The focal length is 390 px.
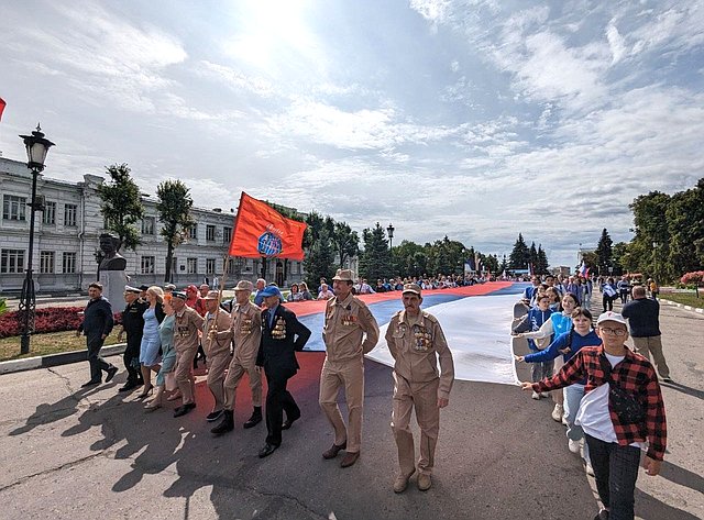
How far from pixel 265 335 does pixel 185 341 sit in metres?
1.75

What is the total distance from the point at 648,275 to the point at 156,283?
212 ft

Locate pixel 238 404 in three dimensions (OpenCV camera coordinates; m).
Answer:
(-1.78, 2.25, 6.02)

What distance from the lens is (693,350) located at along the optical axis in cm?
1033

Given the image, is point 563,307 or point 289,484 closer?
point 289,484

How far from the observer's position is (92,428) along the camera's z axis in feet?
16.9

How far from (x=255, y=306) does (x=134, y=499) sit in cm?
247

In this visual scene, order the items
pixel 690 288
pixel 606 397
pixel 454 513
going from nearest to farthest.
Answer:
pixel 606 397
pixel 454 513
pixel 690 288

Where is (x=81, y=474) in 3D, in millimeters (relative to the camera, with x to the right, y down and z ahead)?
(-2771, 2201, 3957)

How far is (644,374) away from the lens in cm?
260

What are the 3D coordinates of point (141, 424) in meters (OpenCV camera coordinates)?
(-2.88, 2.26, 5.28)

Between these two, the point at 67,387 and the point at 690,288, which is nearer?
the point at 67,387

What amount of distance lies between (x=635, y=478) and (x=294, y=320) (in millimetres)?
3472

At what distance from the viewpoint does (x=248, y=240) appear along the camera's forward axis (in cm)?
694

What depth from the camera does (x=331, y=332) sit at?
171 inches

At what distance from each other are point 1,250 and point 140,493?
4159 cm

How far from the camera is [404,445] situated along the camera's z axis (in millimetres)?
3652

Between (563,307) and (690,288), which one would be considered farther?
(690,288)

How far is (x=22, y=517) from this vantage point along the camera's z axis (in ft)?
10.6

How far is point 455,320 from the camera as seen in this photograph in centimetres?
779

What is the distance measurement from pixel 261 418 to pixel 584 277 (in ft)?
63.1

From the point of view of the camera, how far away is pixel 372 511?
10.7 feet

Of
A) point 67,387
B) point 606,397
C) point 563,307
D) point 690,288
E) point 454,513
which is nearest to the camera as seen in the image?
point 606,397
